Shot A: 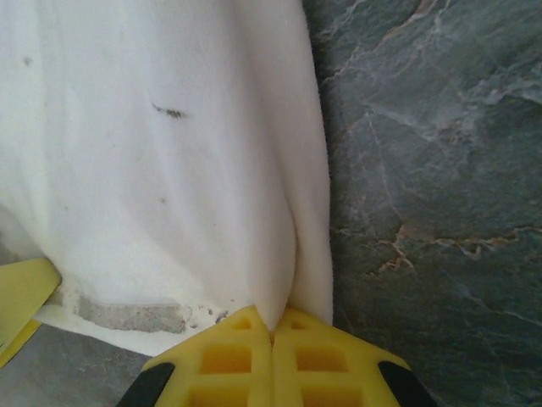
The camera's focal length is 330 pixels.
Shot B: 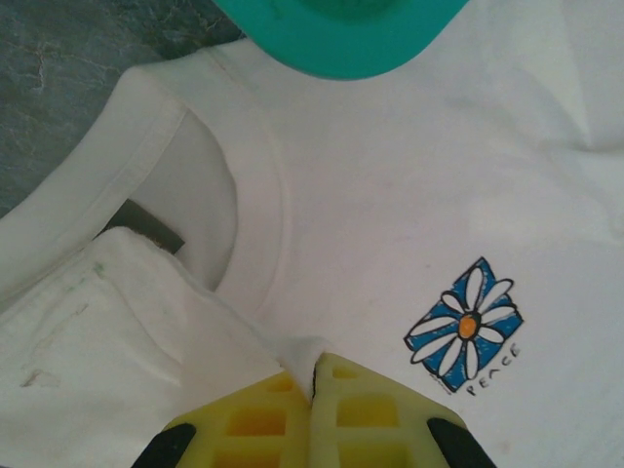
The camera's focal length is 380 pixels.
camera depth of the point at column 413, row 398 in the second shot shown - 3 in
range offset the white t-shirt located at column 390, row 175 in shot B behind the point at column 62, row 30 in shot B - 2 in
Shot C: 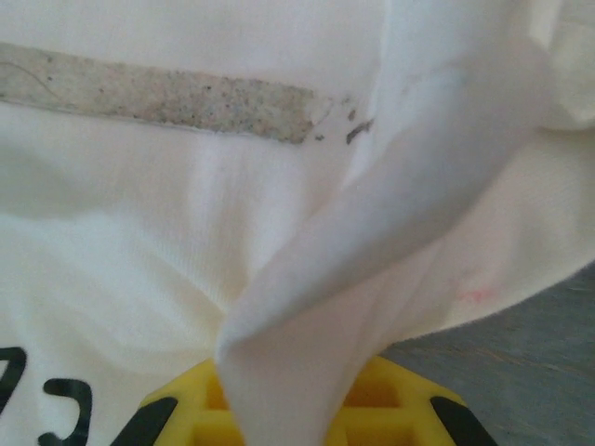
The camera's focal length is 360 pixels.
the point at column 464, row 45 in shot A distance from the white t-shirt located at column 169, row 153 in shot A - 3 in
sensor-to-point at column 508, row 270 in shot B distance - 10 in
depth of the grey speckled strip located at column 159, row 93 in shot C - 4 in
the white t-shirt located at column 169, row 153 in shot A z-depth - 4 in
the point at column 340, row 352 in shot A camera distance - 3 in
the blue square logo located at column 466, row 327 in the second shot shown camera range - 10 in
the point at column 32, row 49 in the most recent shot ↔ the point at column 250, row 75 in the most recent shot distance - 3 in
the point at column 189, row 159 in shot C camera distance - 4 in
